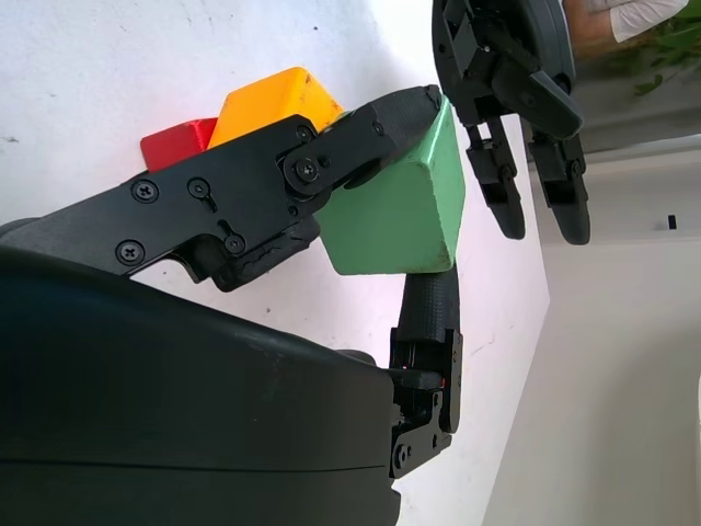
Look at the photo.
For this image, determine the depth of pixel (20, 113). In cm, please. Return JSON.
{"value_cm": 16.9}

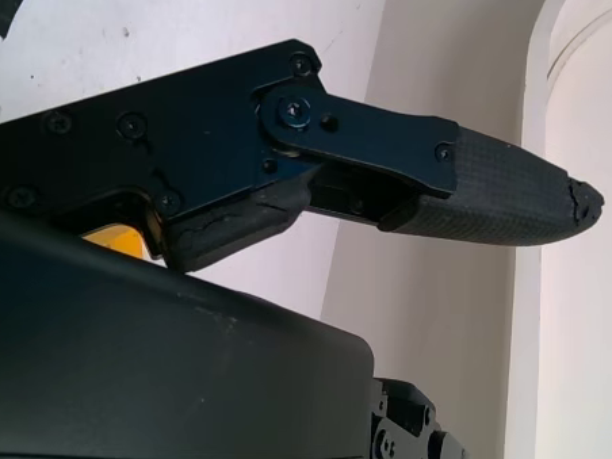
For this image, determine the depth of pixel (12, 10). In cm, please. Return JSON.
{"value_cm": 21.3}

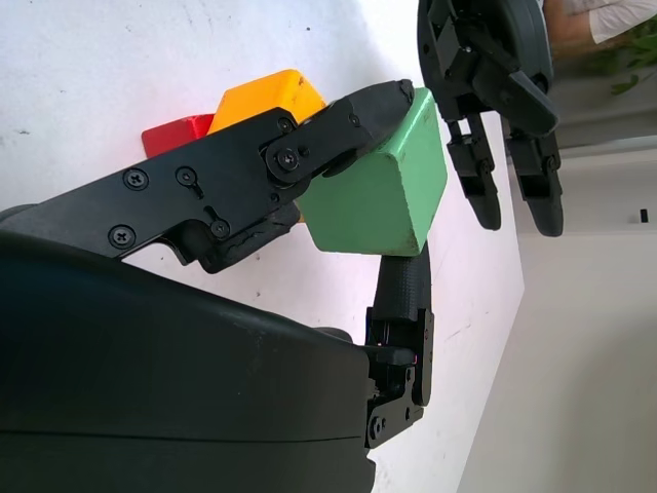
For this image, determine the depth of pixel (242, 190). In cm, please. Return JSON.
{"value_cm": 8.4}

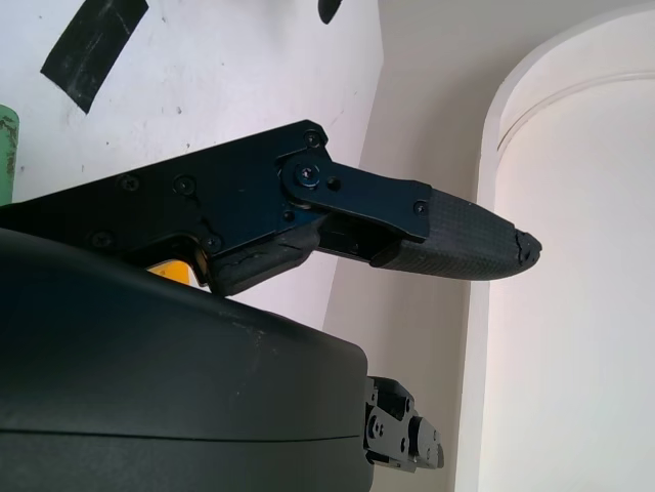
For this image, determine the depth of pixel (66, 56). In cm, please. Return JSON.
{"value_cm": 19.2}

